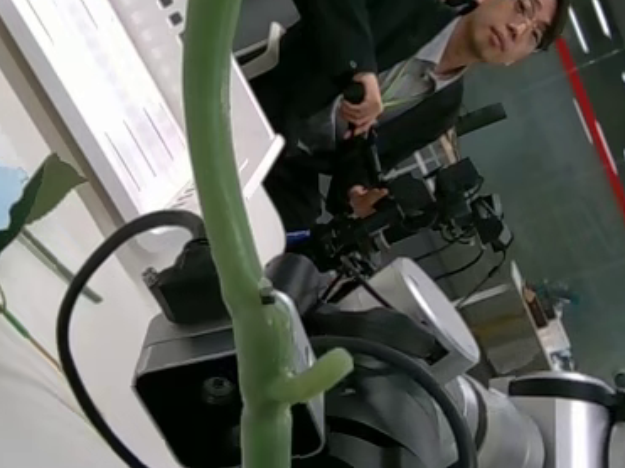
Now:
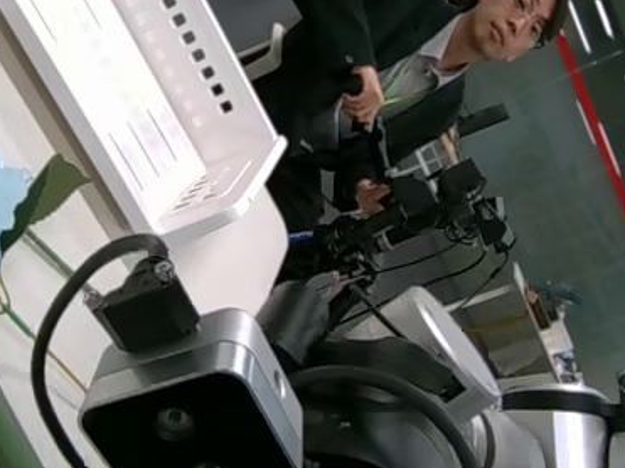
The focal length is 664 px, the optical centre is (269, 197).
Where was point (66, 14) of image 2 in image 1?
[62, 13]
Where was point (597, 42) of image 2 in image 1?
[594, 42]
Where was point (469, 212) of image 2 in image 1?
[466, 211]
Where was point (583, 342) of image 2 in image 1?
[580, 341]
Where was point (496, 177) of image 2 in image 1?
[493, 176]
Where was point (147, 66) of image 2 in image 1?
[143, 65]
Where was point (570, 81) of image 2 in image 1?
[567, 81]
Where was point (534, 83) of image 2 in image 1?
[532, 82]
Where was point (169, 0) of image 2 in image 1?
out of view
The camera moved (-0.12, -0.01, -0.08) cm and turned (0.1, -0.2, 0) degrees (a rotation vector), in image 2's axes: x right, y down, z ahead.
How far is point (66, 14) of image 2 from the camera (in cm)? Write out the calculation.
Match in image 1: (62, 13)
Lens distortion: small
With the camera's turn undone = (62, 13) rotated by (-0.1, 0.2, 0) degrees = (65, 14)
Shift in x = 65 - 66 = -1 px, too small to triangulate
Estimated depth ≈ 72.3 cm
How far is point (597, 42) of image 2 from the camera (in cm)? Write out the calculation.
Match in image 1: (594, 42)
Lens distortion: small
With the camera's turn undone = (594, 42) rotated by (-0.1, 0.2, 0) degrees = (597, 43)
Shift in y = 43 - 42 = 1 px, too small to triangulate
Estimated depth ≈ 471.5 cm
